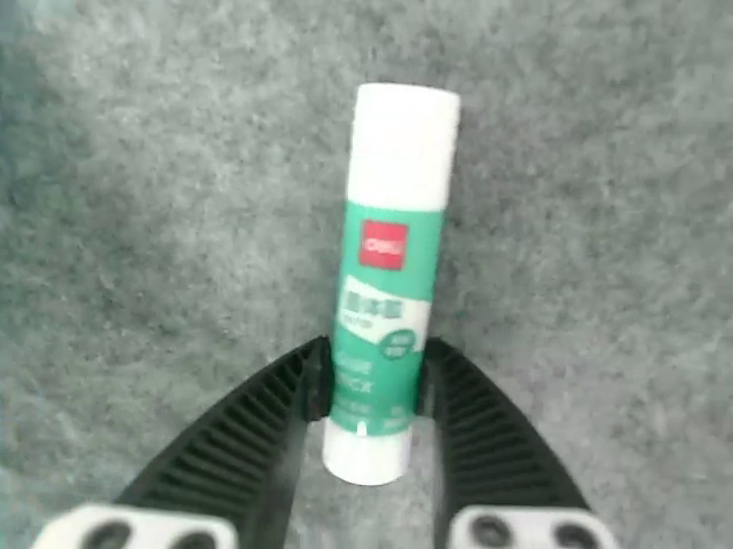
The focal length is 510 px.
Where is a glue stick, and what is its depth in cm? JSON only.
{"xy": [406, 125], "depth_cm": 9.6}
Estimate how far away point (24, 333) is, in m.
0.137
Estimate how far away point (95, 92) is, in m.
0.122
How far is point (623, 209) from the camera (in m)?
0.116
